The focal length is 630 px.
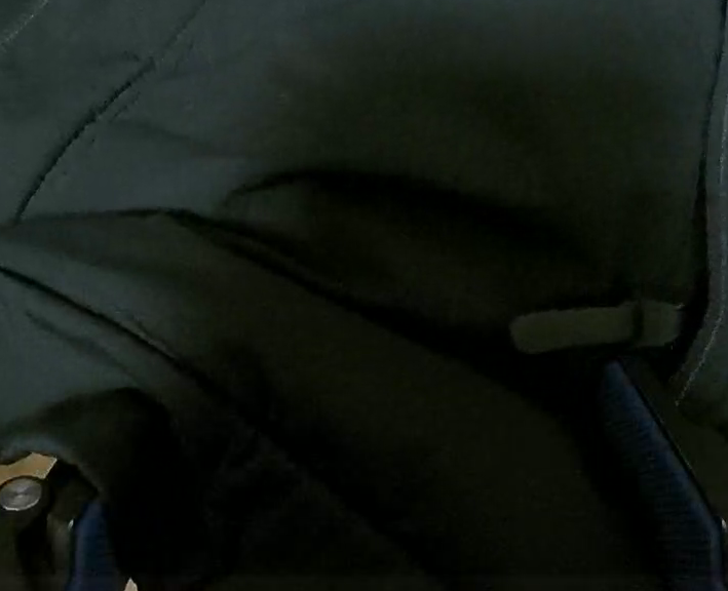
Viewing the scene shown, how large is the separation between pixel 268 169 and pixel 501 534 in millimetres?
88

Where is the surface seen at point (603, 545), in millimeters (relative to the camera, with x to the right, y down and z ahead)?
(39, 43, 95)

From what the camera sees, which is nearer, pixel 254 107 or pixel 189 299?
pixel 189 299

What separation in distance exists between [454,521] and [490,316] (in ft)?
0.137

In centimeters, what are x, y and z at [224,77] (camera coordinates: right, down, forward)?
(-3.5, -5.2, 14.4)

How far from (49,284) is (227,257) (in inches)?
1.53

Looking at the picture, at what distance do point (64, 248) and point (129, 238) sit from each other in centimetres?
1.5

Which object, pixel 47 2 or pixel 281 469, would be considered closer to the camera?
pixel 281 469

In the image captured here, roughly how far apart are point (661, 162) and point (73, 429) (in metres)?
0.129

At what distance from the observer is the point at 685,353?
12.6 cm

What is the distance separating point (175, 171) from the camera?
0.139 meters

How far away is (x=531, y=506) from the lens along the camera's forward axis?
102mm

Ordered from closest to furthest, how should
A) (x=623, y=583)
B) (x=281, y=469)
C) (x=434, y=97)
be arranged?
(x=623, y=583) < (x=281, y=469) < (x=434, y=97)

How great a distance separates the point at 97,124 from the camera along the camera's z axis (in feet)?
0.483

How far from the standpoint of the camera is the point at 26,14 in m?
0.157

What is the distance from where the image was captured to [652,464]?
0.090 meters

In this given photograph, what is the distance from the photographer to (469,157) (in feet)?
0.426

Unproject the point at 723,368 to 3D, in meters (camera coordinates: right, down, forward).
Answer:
(0.078, 0.019, 0.122)

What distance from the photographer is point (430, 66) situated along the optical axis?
0.444ft

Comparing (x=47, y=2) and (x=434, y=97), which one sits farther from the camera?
(x=47, y=2)

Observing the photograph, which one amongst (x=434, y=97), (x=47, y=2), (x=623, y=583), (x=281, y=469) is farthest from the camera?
(x=47, y=2)

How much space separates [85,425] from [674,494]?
0.303ft

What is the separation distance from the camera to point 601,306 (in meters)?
0.126
